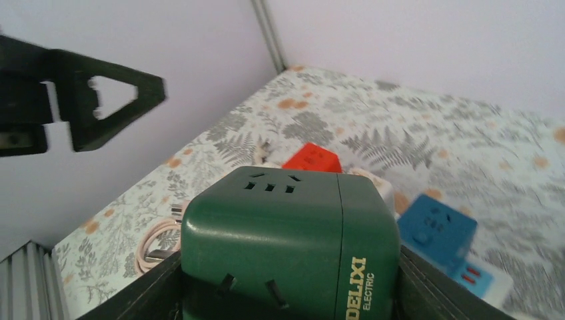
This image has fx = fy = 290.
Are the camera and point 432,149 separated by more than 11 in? Yes
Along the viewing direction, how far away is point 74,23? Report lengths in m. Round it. 0.51 m
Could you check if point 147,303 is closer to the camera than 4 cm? No
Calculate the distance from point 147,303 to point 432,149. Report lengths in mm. 474 mm
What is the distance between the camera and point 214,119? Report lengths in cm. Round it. 77 cm
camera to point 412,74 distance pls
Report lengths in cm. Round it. 55 cm
